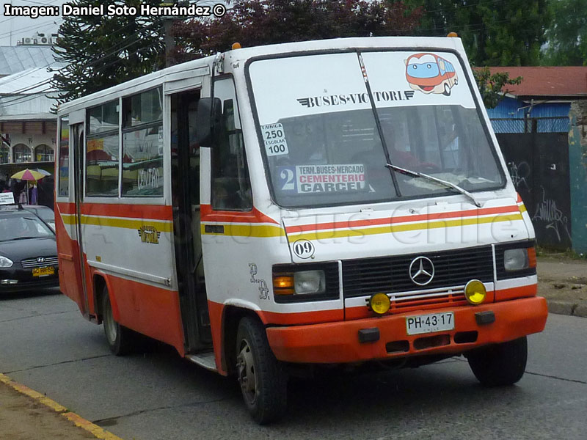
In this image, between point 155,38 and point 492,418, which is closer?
point 492,418

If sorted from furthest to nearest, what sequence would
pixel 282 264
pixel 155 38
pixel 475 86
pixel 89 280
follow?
pixel 155 38, pixel 89 280, pixel 475 86, pixel 282 264

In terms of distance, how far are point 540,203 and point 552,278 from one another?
3.61 m

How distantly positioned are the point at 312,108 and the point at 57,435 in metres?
2.78

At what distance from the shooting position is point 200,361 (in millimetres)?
7176

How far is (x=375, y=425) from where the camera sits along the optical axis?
20.1 feet

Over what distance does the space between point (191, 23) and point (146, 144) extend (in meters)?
15.2

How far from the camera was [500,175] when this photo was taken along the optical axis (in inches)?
259

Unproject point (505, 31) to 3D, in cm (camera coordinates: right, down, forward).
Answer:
(1158, -1030, 5059)

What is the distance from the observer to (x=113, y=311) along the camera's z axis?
9.31m

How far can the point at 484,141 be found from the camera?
669 cm

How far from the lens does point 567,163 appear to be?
1577 cm

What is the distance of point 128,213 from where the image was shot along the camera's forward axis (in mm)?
8430

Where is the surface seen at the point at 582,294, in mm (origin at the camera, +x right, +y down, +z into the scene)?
(3553, 916, 11422)

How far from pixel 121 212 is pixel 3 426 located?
2666mm

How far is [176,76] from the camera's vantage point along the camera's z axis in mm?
7371

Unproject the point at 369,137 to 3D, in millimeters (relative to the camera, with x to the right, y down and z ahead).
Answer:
(522, -568, 6383)

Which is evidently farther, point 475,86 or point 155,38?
point 155,38

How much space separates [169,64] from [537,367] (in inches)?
679

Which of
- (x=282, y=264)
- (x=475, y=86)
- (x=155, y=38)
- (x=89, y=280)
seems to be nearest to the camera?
(x=282, y=264)

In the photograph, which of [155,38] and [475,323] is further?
[155,38]

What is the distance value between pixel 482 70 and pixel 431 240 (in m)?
18.0

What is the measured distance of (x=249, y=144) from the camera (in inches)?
244
